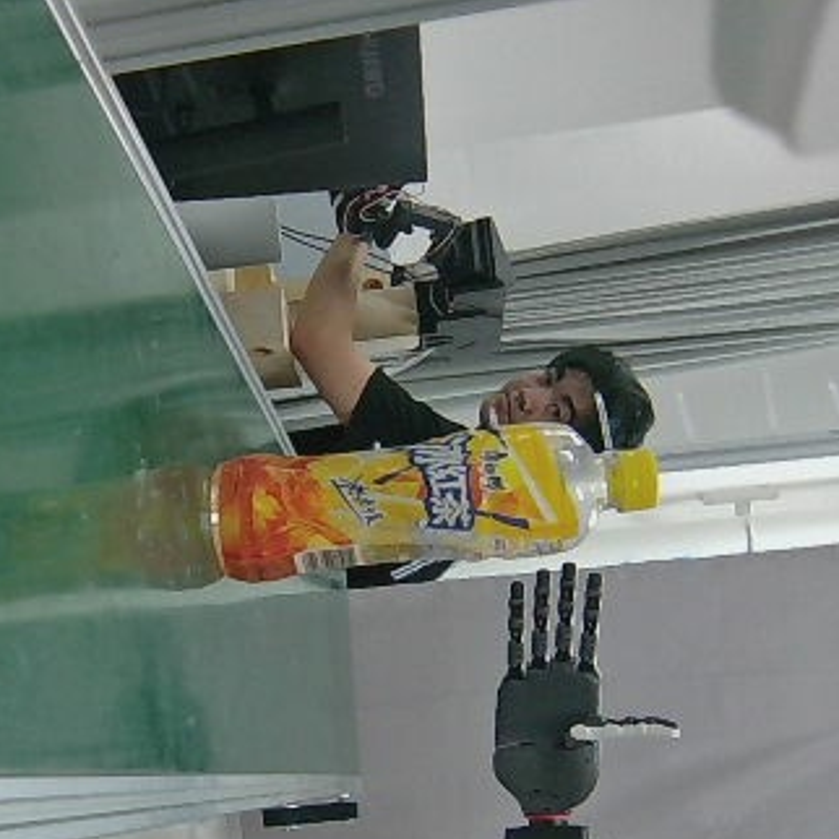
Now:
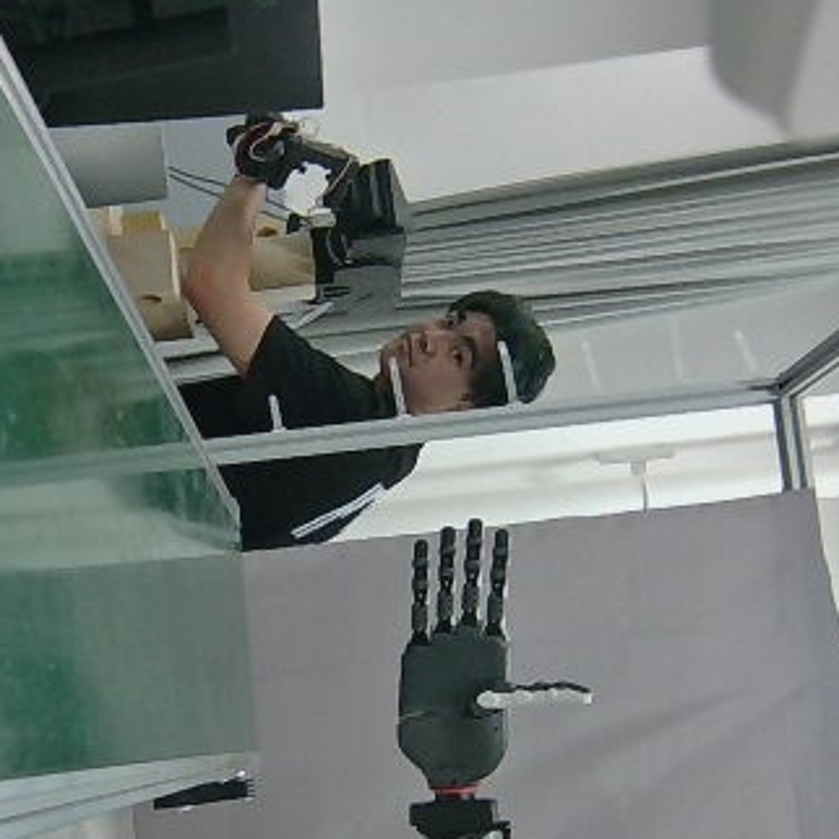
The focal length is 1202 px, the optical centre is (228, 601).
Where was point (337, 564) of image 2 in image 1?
[437, 603]
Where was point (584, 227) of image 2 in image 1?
[686, 275]
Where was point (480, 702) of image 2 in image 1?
[572, 734]
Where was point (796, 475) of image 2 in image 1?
out of view
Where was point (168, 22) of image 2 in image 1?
[287, 115]
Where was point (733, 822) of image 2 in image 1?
out of view
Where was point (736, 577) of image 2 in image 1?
[828, 619]
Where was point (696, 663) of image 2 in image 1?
[788, 702]
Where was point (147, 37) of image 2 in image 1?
[268, 128]
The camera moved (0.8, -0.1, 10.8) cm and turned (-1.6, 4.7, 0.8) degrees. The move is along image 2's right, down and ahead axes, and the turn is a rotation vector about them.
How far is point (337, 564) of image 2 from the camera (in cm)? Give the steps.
Same point in image 1: (437, 603)
Lens distortion: small
Without the rotation = (437, 603) rotated by (1.6, -4.7, -0.8) degrees = (336, 567)
Shift in y = 567 - 564 = 3 px, too small to triangulate
Depth ≈ 162.9 cm
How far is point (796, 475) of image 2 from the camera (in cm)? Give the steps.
Same point in image 1: out of view, so can't triangulate
Depth ≈ 159.1 cm
